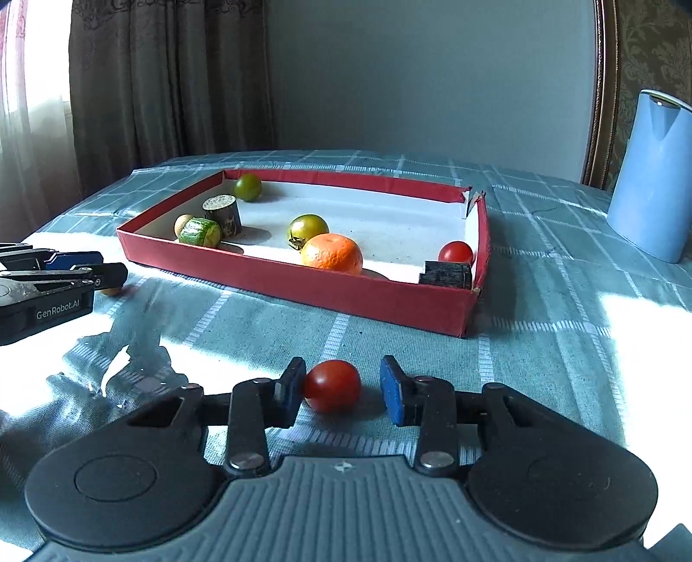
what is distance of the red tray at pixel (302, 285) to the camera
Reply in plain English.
About 20.5 centimeters.
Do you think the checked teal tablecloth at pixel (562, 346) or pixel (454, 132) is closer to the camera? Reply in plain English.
It looks like the checked teal tablecloth at pixel (562, 346) is nearer.
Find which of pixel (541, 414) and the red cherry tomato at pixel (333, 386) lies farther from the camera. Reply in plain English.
The red cherry tomato at pixel (333, 386), by depth.
